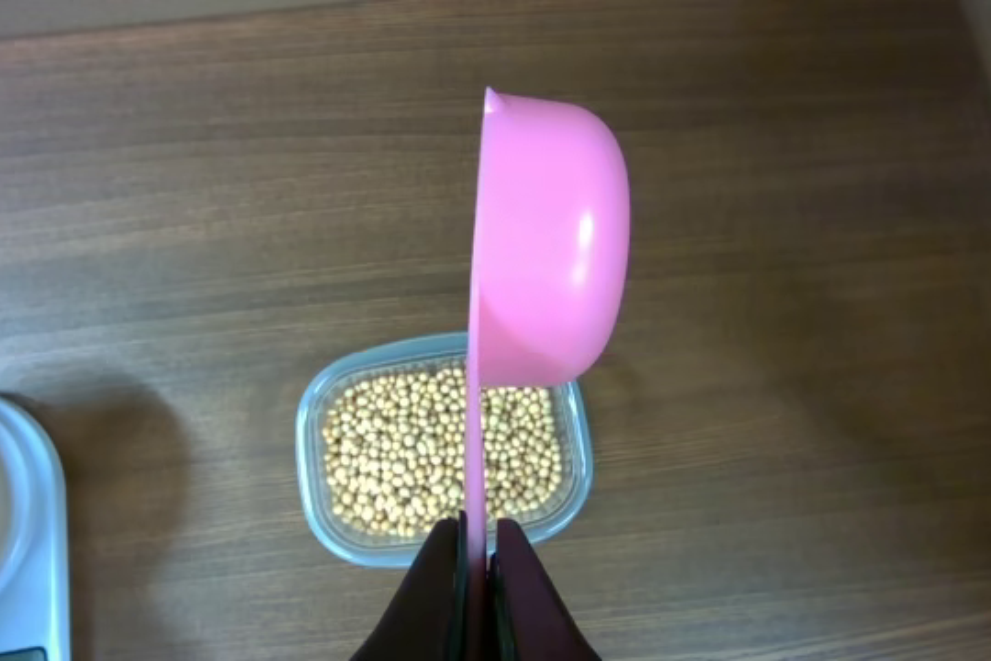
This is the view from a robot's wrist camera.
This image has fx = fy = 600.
Input: What left-right shift would put the TCP in line with the scale at (x=13, y=627) (inches)? A rough figure will do. Leave out the unit. Positive means left.
Output: +11
Input: Say the move that gets the fingers lined up with the small pink plastic scoop at (x=551, y=184). In inches, please. A rough figure will do. Leave out the unit. Positive means left and up.
Output: [-1, +2]
Input: How far must I push the gripper forward so the fingertips line up with the scale at (x=13, y=627) (inches)? A rough figure will do. Leave out the unit.
Output: 7
